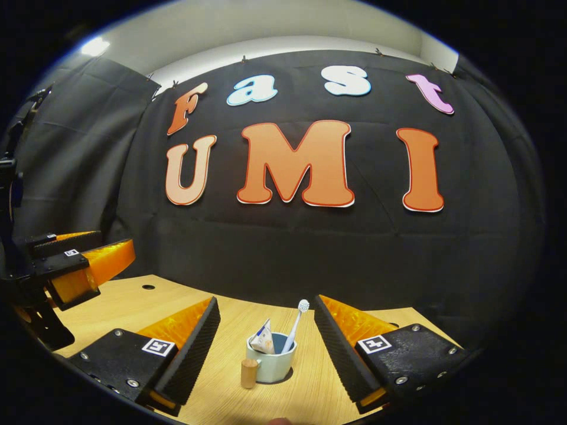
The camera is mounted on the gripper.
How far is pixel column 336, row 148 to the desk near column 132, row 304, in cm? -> 81.9cm
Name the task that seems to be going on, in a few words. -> Possibly picking up or arranging toothbrushing items in a cup.
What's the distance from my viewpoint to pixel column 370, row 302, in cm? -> 47.7cm
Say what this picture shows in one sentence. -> A fisheye view from a gripper shows a light wooden table with a cup holding a toothbrush and a tube, in front of a black curtain with large letters reading "Fast UMI".
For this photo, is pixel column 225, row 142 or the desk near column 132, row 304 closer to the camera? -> the desk near column 132, row 304
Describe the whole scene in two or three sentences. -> Two black and orange gripper jaws with square printed markers reach over a light wooden table, where a pale cup with a wooden-looking handle holds a toothbrush and what looks like a tube. Another black and orange gripper is visible at the left. Behind the table, a black curtain carries colourful letters spelling "Fast" above larger orange-toned letters spelling "UMI".
